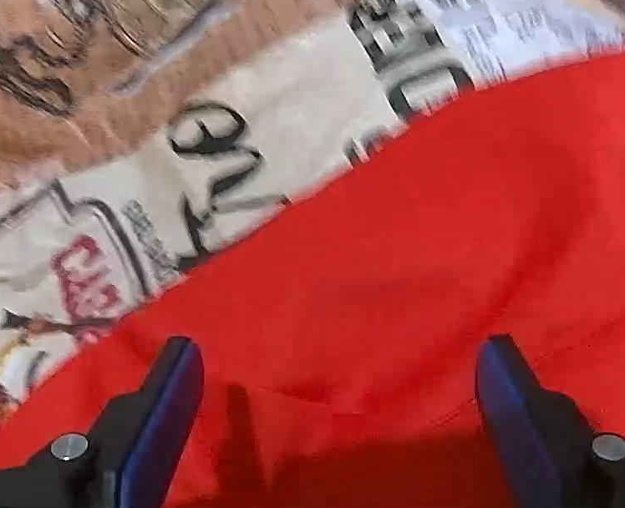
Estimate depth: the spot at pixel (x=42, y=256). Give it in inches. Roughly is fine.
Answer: 11 in
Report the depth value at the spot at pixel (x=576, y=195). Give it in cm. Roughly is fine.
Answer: 15 cm
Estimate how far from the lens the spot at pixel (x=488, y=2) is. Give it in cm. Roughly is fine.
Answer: 23 cm
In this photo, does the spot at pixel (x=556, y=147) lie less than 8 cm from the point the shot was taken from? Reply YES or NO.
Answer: NO
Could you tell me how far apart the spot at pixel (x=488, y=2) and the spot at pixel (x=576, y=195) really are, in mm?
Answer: 136 mm
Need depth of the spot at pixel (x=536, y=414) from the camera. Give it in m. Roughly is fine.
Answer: 0.08 m
